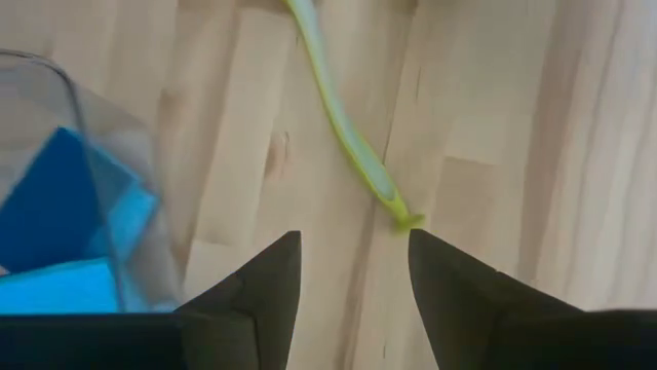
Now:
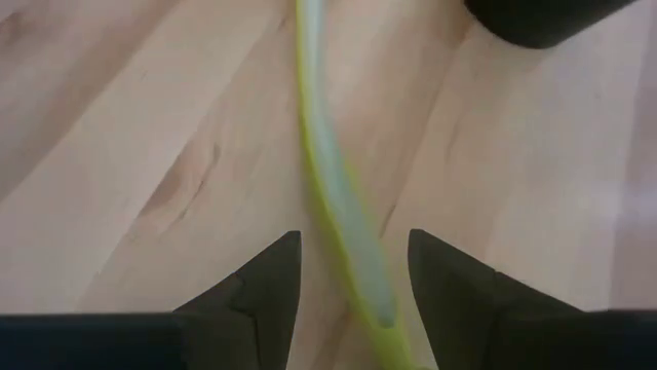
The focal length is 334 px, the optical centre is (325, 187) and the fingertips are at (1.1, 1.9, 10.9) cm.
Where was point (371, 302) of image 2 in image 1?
[381, 192]
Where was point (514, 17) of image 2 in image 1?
out of view
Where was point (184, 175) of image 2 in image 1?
[276, 150]
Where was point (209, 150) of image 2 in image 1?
[283, 134]
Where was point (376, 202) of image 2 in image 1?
[377, 141]
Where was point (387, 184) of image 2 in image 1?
[381, 128]
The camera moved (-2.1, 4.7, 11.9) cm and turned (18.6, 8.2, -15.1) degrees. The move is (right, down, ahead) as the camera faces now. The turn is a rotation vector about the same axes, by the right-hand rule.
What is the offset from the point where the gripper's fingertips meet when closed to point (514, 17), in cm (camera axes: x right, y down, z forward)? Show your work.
Same point in image 1: out of view, so can't triangulate
Depth ≈ 17.6 cm
Right of the camera = (x − centre x) × depth / focal length = (514 − 325) × 17.6 / 334 = 10.0 cm
Down from the camera = (y − centre y) × depth / focal length = (17 − 187) × 17.6 / 334 = -9.0 cm
From the fingertips = (right, down, depth) − fingertips = (10.0, -9.0, 17.6) − (1.1, 1.9, 10.9) = (8.9, -10.9, 6.7) cm
Between the fingers? no
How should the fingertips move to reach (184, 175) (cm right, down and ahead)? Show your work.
Same point in image 1: (276, 150)
Lens distortion: small
Corrected for the turn = (276, 150) rotated by (-18.6, -8.2, 15.1) degrees = (222, 240)
Disparity in y = 240 − 175 = 65 px
Pixels from centre = 240 − 187 = 53 px
Depth = (focal length × move down − pixels from centre × move ahead) / disparity = (334 × 4.7 − 53 × 11.9) / 65 = (1569.8 − 630.7) / 65 = 939.1 / 65 = 14.4 cm
Right of the camera = (x − centre x) × depth / focal length = (184 − 325) × 14.4 / 334 = -6.1 cm
Down from the camera = (y − centre y) × depth / focal length = (175 − 187) × 14.4 / 334 = -0.5 cm
From the fingertips = (right, down, depth) − fingertips = (-6.1, -0.5, 14.4) − (1.1, 1.9, 10.9) = (-7.2, -2.4, 3.5) cm
Between the fingers? no
